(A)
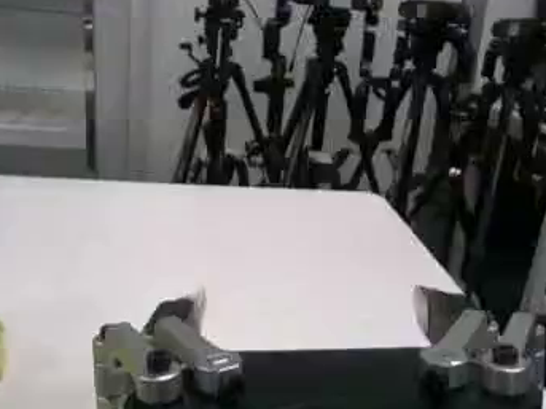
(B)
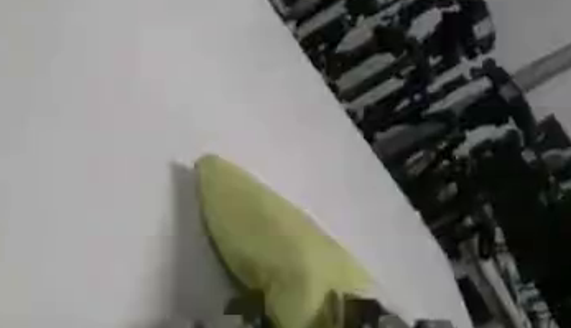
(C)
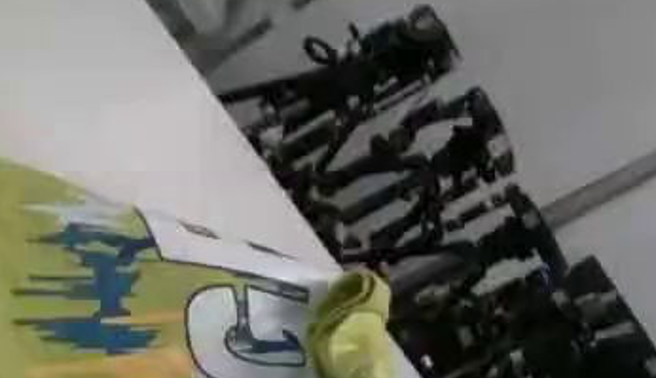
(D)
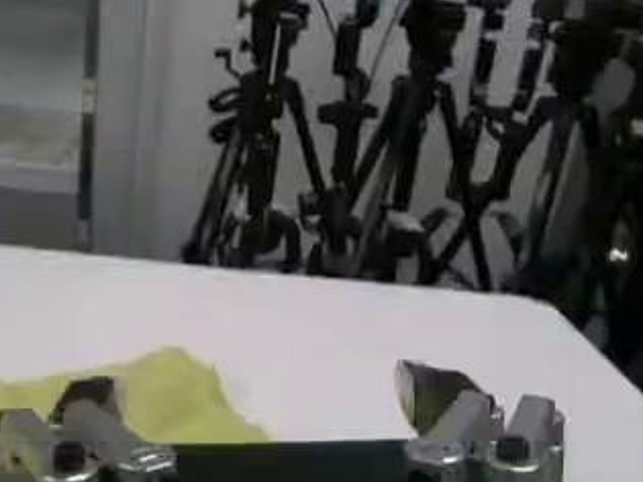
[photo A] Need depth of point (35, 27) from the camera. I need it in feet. 4.6ft
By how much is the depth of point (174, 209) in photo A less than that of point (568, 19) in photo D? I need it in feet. 1.8ft
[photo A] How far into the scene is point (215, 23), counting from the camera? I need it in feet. 3.8ft
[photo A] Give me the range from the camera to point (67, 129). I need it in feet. 3.7ft
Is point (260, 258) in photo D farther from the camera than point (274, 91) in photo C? no
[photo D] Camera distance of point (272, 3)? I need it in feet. 3.3ft
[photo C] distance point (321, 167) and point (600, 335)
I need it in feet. 3.3ft
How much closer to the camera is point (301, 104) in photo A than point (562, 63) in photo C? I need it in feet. 1.4ft
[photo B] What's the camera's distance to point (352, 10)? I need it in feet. 3.7ft
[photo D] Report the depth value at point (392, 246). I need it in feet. 4.1ft
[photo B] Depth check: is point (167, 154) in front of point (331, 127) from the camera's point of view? yes
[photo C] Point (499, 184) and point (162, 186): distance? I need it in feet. 4.9ft
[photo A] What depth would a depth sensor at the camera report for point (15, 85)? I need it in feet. 4.8ft
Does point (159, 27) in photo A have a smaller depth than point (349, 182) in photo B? no
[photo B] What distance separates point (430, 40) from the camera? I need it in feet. 4.6ft
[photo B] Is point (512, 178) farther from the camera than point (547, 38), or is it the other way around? point (547, 38)
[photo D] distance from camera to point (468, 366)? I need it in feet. 1.5ft
